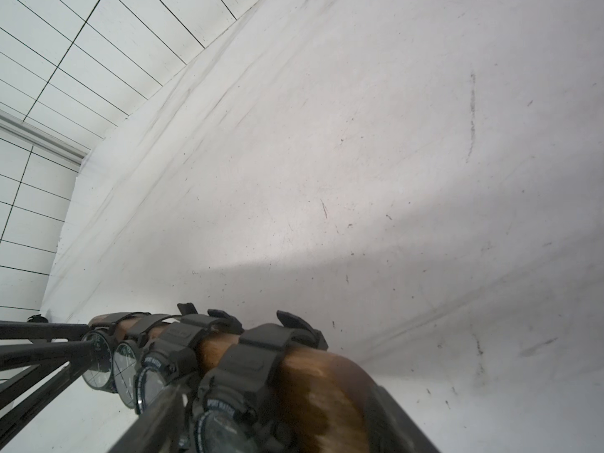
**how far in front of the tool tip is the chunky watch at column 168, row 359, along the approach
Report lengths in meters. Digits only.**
0.038

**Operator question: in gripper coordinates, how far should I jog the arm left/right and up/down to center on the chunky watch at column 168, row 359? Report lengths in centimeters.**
5.3 to the left / 2.3 down

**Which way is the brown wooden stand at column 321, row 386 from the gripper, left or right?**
right

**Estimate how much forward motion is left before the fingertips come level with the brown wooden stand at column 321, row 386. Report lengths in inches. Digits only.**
0.4

